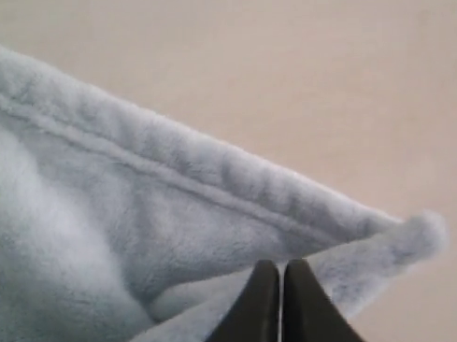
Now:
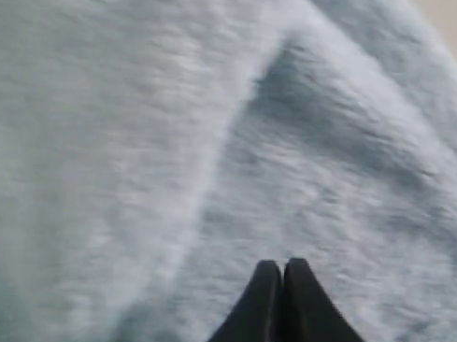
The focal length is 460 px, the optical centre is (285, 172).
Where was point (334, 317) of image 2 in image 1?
on the gripper
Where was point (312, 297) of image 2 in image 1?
on the gripper
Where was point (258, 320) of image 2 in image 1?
on the gripper
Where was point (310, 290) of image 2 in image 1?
on the gripper
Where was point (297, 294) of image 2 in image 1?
on the gripper
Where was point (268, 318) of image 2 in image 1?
on the gripper
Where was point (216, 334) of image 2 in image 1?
on the gripper
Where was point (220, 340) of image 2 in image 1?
on the gripper
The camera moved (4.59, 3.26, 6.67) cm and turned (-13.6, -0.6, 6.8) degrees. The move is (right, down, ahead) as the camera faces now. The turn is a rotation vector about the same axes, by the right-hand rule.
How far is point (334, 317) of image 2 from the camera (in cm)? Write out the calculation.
Same point in image 1: it moves with the camera, so can't triangulate
Depth by eye ≈ 8.8 cm
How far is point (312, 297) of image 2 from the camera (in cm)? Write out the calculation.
Same point in image 1: it moves with the camera, so can't triangulate
Depth by eye ≈ 9.5 cm
